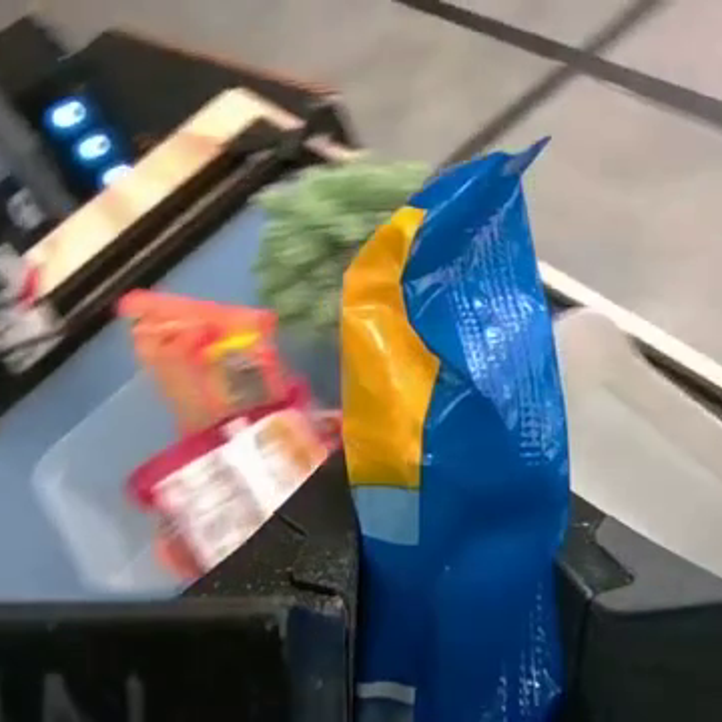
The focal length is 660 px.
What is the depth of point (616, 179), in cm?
168.8
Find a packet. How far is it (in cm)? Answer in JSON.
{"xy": [452, 430], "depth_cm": 6.8}
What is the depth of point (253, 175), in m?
0.65
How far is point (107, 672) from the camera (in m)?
0.04
